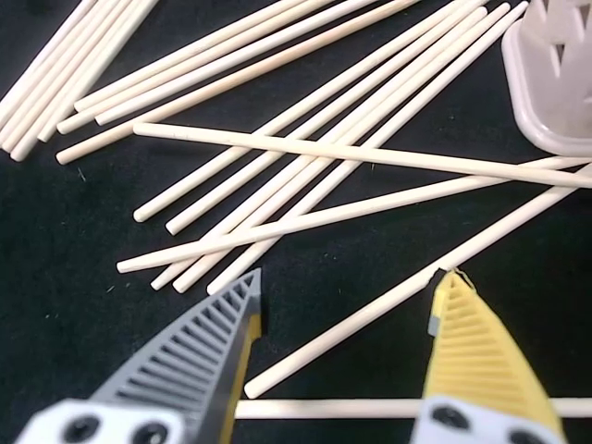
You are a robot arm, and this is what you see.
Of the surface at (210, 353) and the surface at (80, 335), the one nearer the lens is the surface at (210, 353).
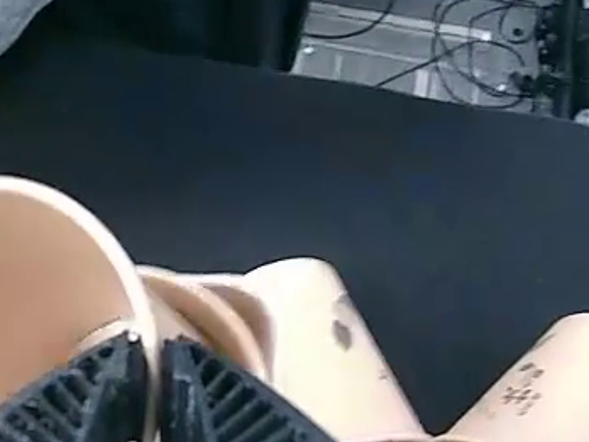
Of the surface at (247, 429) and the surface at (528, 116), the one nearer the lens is the surface at (247, 429).
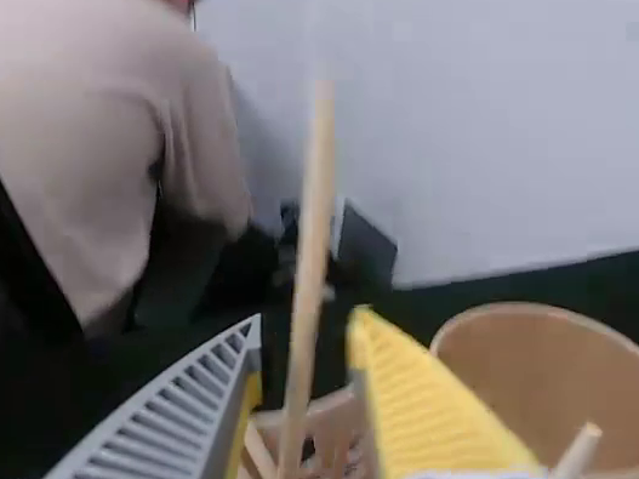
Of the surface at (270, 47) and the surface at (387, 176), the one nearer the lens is the surface at (387, 176).
